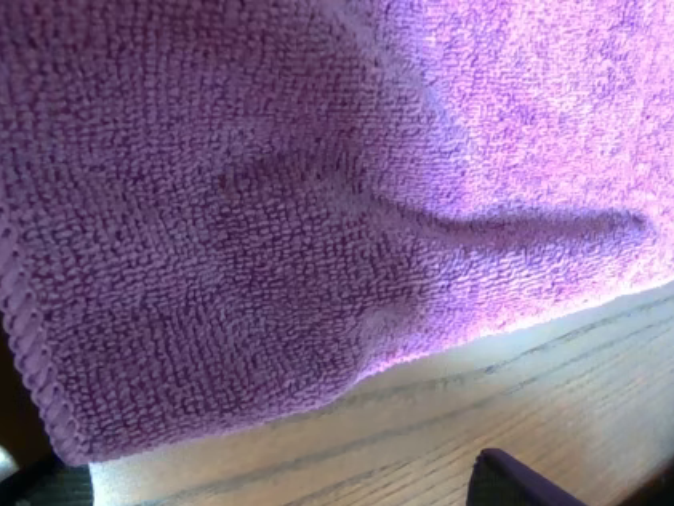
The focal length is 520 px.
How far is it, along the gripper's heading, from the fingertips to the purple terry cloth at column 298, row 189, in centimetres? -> Around 2.1 cm
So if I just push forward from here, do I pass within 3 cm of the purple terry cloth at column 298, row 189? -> Nope
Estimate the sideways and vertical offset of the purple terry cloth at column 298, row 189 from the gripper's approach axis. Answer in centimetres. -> 0.5 cm to the right, 4.7 cm up
